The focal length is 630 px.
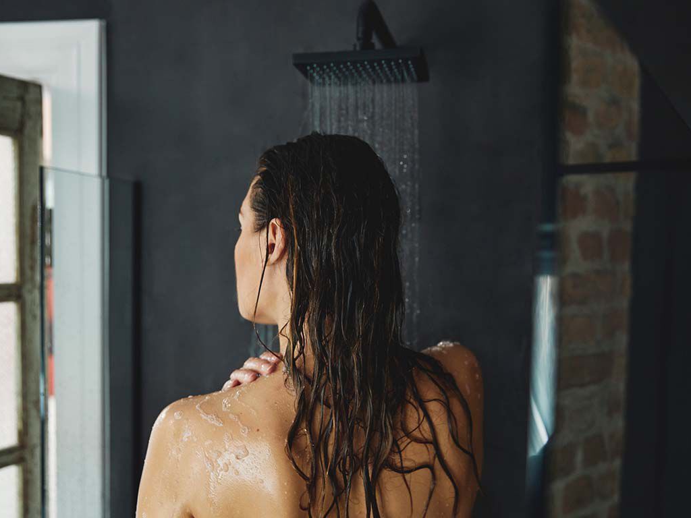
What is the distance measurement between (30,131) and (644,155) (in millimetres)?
1348

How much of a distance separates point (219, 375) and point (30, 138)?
29.6 inches

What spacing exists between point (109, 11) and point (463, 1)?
905 mm

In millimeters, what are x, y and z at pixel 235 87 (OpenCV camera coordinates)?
(-280, -435, 1595)

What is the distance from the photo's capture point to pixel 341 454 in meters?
0.90

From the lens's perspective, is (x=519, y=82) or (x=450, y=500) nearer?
(x=450, y=500)

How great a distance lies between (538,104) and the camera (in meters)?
1.47

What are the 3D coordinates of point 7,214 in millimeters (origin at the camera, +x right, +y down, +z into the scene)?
(-806, -107, 1474)

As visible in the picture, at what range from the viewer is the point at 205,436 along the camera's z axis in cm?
90

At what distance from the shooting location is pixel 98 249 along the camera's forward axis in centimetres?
150

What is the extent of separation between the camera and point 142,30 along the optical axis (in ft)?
5.33

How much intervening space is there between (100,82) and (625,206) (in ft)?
4.27

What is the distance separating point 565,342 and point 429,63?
2.54 feet

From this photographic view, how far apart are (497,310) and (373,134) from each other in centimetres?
50

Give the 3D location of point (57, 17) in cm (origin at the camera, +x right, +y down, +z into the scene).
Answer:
(-76, -64, 165)

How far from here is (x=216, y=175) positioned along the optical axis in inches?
63.3

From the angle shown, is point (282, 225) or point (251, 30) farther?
point (251, 30)

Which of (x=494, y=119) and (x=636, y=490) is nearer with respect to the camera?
(x=636, y=490)

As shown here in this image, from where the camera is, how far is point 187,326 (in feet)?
5.36

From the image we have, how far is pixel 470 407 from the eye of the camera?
1.09 m

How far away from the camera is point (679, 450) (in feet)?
3.11
